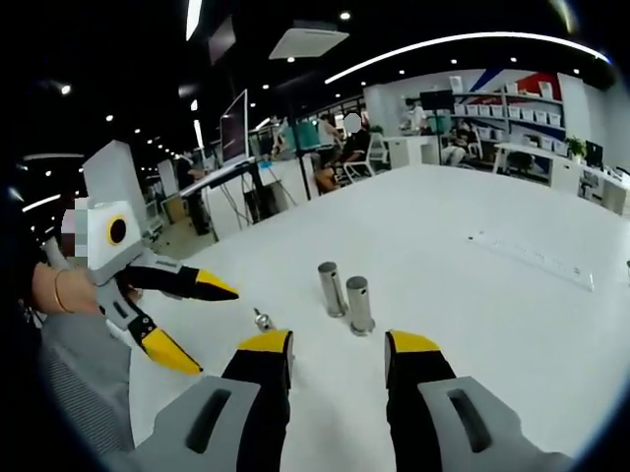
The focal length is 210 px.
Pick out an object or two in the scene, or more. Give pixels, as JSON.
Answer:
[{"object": "long curved lamp strip", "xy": [443, 39]}]

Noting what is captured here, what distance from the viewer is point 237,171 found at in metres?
0.625

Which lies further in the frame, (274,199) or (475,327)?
(274,199)

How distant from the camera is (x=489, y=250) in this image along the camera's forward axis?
258mm

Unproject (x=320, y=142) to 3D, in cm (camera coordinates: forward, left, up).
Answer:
(165.7, 6.9, 83.9)

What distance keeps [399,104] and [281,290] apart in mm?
5860

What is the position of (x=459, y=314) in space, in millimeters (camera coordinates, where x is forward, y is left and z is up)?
(184, -142, -81)

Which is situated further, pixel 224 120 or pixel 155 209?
pixel 155 209

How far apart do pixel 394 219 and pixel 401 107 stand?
220.30 inches

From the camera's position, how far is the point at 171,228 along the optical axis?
3.917 meters

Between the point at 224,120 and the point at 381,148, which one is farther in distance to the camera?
the point at 381,148

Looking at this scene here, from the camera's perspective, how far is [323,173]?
7.077 feet

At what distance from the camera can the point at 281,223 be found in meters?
0.523

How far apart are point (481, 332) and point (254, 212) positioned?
2.191 metres

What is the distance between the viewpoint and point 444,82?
336.8cm

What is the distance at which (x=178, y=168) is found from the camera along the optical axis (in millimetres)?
2569

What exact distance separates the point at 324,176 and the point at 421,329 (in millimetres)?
2131

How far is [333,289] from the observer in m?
0.210
